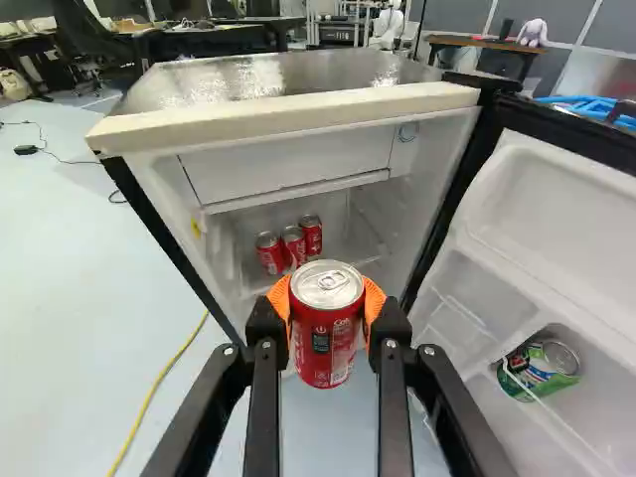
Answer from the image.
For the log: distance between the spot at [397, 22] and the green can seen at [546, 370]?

2945 mm.

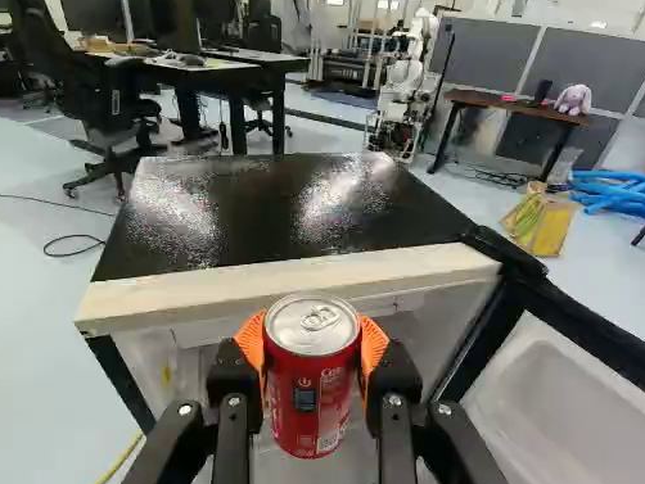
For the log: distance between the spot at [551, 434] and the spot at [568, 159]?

3143 mm.

